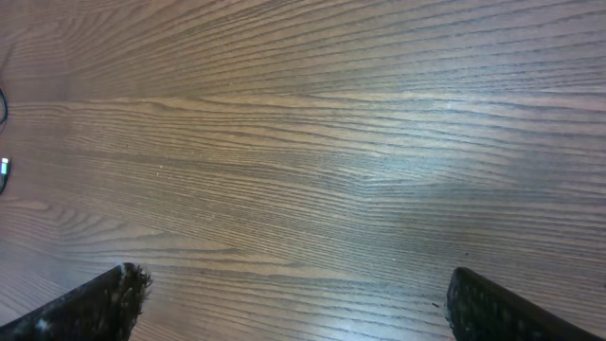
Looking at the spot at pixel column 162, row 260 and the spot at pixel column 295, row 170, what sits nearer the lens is the spot at pixel column 295, row 170.
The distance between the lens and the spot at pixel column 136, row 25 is 39.3 centimeters.
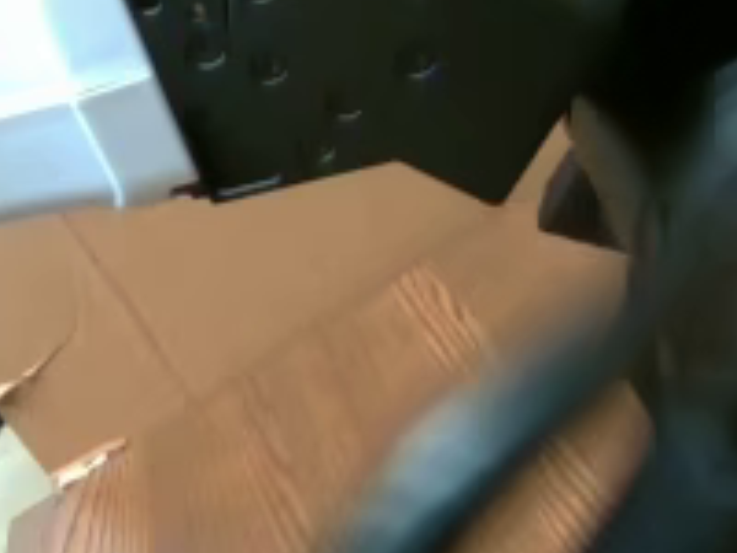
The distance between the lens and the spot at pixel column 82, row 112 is 21.4 centimeters.
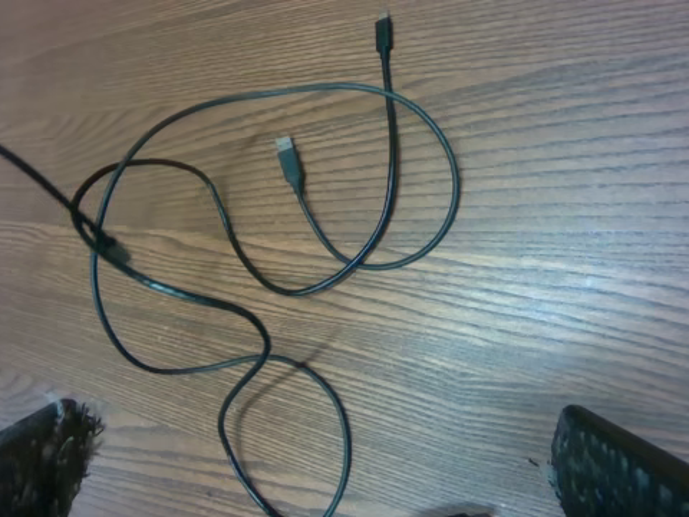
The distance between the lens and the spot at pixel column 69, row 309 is 45.6 centimeters.
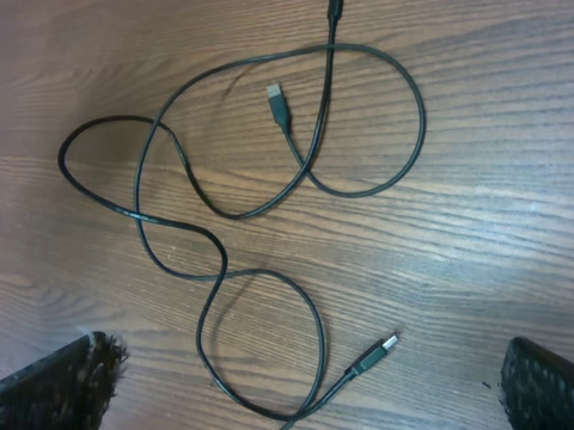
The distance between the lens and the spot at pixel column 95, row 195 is 44.9 centimeters.
